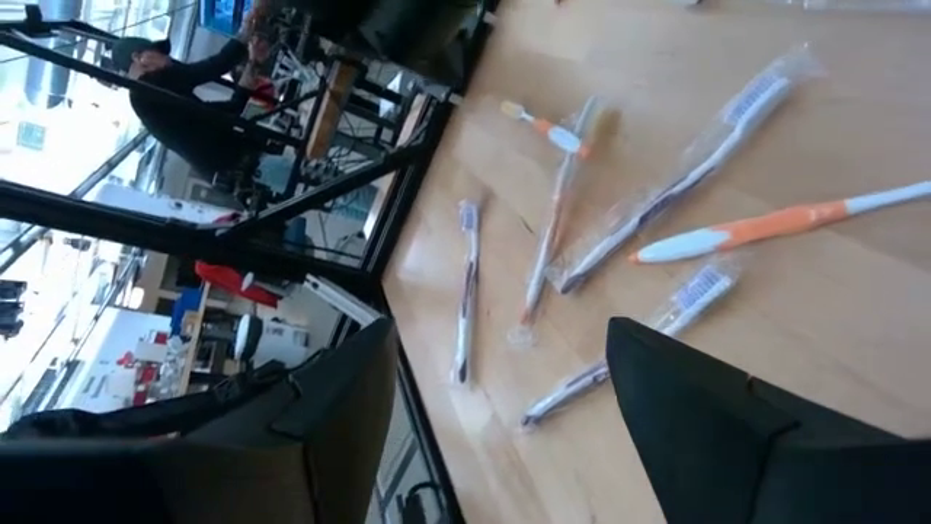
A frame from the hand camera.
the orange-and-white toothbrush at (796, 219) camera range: 0.221 m
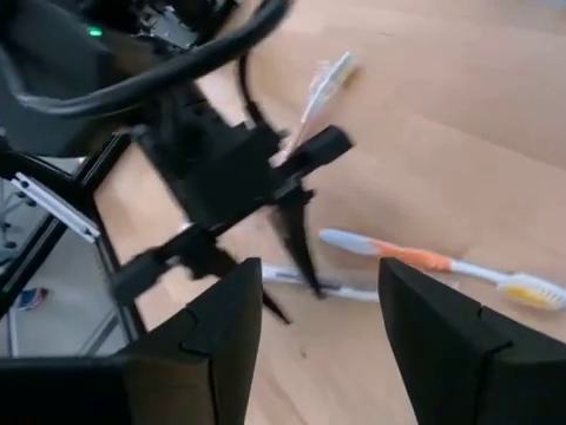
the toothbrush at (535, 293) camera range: 0.216 m
